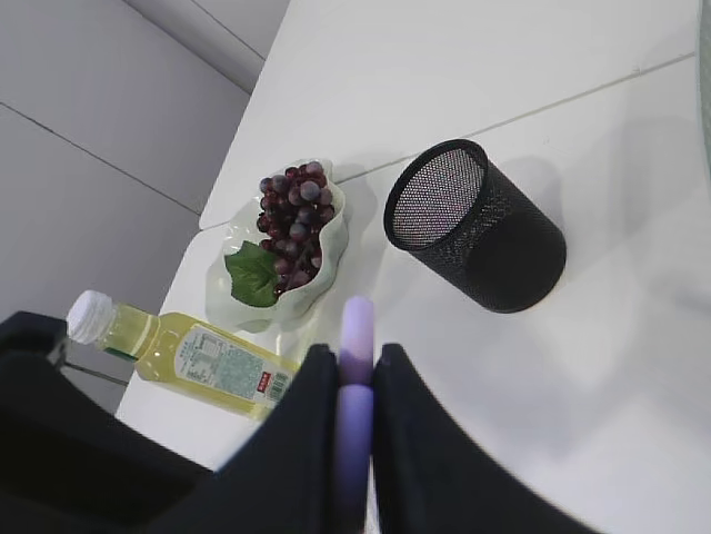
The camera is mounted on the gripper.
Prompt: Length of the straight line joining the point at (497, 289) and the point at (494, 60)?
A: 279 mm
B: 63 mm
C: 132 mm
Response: A

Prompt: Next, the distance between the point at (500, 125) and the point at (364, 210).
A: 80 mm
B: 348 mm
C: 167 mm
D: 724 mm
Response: C

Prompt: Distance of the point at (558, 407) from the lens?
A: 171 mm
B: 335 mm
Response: B

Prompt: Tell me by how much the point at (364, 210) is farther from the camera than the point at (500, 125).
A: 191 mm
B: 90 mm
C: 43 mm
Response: B

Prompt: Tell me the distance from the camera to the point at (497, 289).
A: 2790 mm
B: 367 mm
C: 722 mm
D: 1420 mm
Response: B

